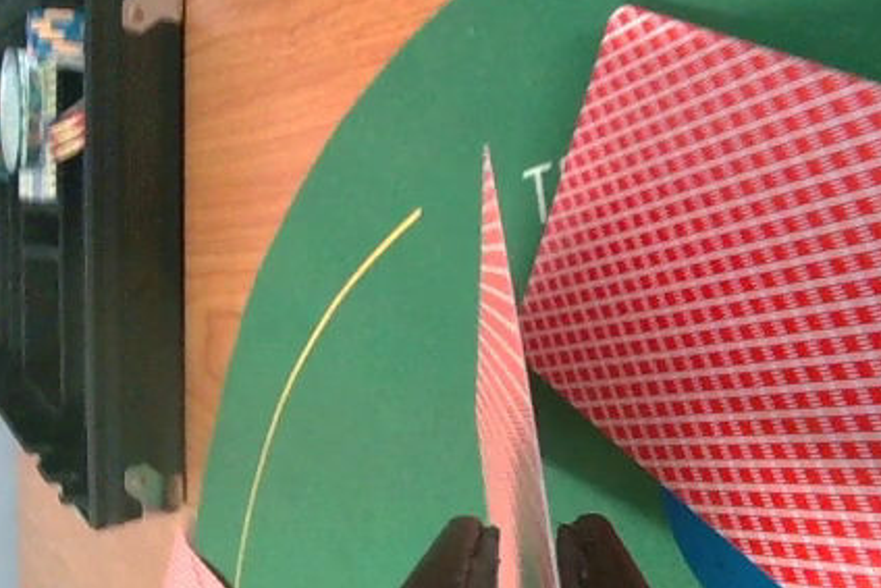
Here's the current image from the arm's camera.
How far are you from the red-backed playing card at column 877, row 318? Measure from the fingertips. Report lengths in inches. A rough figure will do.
about 2 inches
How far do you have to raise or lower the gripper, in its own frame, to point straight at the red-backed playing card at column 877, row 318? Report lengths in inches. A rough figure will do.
1 inch up
